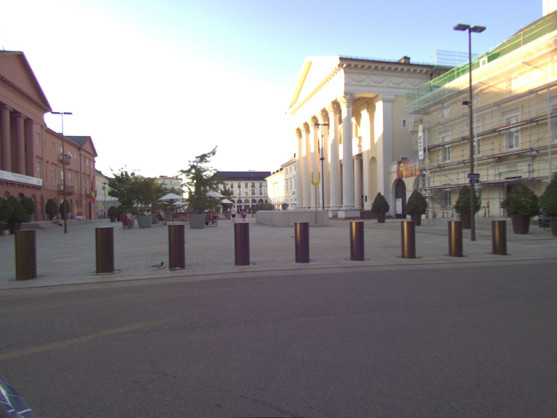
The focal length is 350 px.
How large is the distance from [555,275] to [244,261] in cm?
655

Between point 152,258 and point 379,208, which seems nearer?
point 152,258

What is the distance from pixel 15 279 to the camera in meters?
7.40

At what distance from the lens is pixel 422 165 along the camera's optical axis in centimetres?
3793

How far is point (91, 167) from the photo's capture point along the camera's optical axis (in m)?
78.0

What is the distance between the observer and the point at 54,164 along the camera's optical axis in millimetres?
56600

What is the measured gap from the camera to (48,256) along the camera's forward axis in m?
11.6

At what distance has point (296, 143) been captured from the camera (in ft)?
202

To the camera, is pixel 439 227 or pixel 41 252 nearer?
pixel 41 252

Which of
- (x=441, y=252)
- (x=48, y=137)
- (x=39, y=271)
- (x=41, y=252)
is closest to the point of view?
(x=39, y=271)

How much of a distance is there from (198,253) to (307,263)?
4274 millimetres

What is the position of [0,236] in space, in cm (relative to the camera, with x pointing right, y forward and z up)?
(-1989, 2445, -190)

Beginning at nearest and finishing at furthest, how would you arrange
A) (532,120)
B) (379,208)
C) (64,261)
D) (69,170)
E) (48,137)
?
1. (64,261)
2. (532,120)
3. (379,208)
4. (48,137)
5. (69,170)

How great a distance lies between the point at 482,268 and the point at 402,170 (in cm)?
3494

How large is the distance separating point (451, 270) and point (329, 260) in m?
2.90

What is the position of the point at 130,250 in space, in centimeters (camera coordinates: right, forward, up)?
(-531, 1237, -147)

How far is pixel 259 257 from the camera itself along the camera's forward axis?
32.1 ft

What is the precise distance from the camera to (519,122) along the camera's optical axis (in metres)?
25.3

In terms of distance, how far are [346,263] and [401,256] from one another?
7.36 feet

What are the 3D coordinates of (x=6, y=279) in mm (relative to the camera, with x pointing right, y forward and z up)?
(-5787, 7270, -1467)

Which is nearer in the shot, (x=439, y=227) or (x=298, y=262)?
(x=298, y=262)

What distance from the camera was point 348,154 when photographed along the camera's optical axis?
4269 cm

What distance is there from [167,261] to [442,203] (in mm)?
29184
